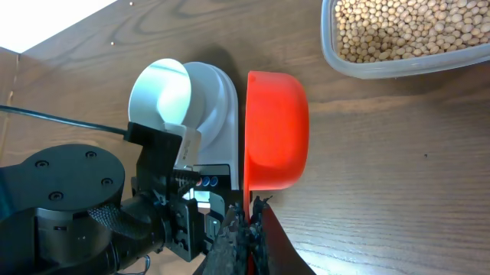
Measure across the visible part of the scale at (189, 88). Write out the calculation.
Real size: about 20.2 cm
Opposite edges: (153, 63), (238, 177)
Apparent size = sqrt((238 - 153)^2 + (177 - 63)^2) = 142 px
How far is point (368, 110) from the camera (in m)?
0.288
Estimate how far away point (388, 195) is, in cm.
26.6
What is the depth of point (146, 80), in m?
0.368
